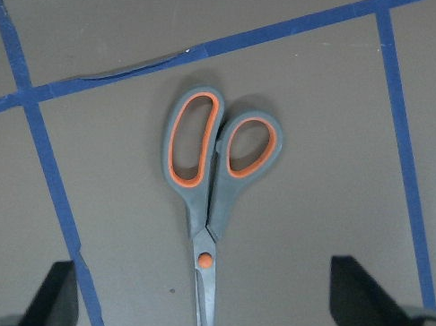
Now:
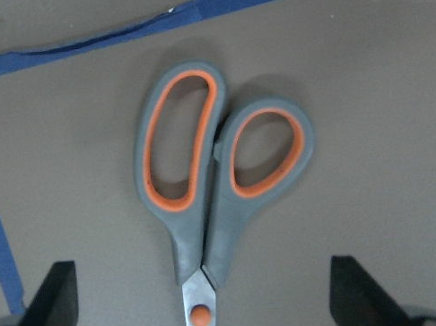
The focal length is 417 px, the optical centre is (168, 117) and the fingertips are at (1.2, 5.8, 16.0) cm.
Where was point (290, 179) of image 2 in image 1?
[267, 165]
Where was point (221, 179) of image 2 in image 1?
[220, 165]
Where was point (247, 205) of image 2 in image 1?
[237, 183]
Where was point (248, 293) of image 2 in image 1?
[238, 245]
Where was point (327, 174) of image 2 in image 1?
[292, 162]
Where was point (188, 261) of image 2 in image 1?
[197, 221]
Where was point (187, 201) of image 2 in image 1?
[197, 181]
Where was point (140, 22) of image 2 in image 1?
[166, 59]
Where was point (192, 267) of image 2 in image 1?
[200, 226]
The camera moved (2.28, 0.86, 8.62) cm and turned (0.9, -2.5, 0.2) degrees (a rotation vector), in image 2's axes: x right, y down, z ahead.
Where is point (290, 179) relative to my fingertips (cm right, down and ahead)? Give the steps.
In image 1: (267, 165)
Lens distortion: small
Corrected for the turn = (267, 165) rotated by (-0.9, 2.5, -0.2) degrees = (287, 172)
Shift in y = 172 − 179 = -7 px, too small to triangulate
Estimated depth ≈ 18.7 cm
Right of the camera = (x − centre x) × depth / focal length = (290 − 168) × 18.7 / 417 = 5.5 cm
Down from the camera = (y − centre y) × depth / focal length = (179 − 117) × 18.7 / 417 = 2.8 cm
Offset = (right, down, depth) − fingertips = (5.5, 2.8, 18.7) − (1.2, 5.8, 16.0) = (4.3, -3.0, 2.7) cm
Would closing now pinch that exact spot? no
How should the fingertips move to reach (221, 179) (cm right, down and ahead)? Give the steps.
In image 1: (220, 165)
Lens distortion: small
Corrected for the turn = (220, 165) rotated by (-0.9, 2.5, -0.2) degrees = (239, 172)
Shift in x = 239 − 221 = 18 px
Pixels from centre = 239 − 168 = 71 px
Depth = (focal length × move right − pixels from centre × move ahead) / shift = (417 × 2.28 − 71 × 8.62) / 18 = (950.76 − 612.02) / 18 = 338.74 / 18 = 18.8 cm
Right of the camera = (x − centre x) × depth / focal length = (221 − 168) × 18.8 / 417 = 2.4 cm
Down from the camera = (y − centre y) × depth / focal length = (179 − 117) × 18.8 / 417 = 2.8 cm
Offset = (right, down, depth) − fingertips = (2.4, 2.8, 18.8) − (1.2, 5.8, 16.0) = (1.2, -3.0, 2.8) cm
Would closing now pinch that exact spot? no
